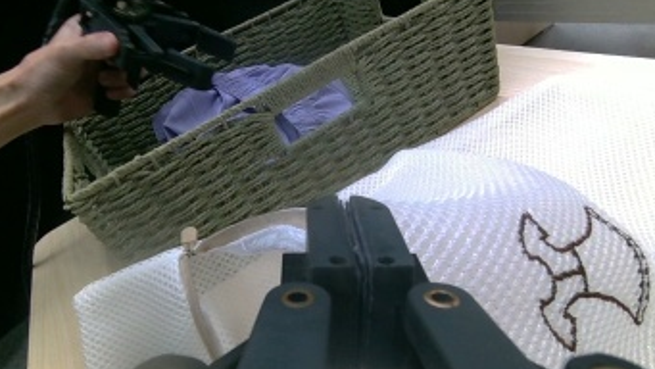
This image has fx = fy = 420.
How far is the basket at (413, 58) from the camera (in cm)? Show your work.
Actual size ≈ 37.2 cm
Edge pixels: (76, 214), (490, 6)
Apparent size = √((490 − 76)² + (214 − 6)²) = 463 px
Depth = focal length × actual size ÷ apparent size = 420 × 37.2 ÷ 463 = 33.7 cm
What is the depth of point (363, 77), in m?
0.335
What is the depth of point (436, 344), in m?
0.060
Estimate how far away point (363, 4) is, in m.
0.521
